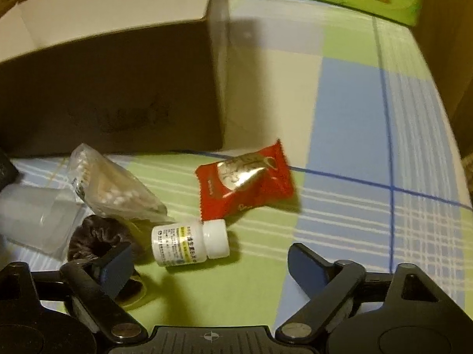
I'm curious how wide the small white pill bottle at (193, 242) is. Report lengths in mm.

26 mm.

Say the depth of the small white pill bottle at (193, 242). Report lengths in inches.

6.8 in.

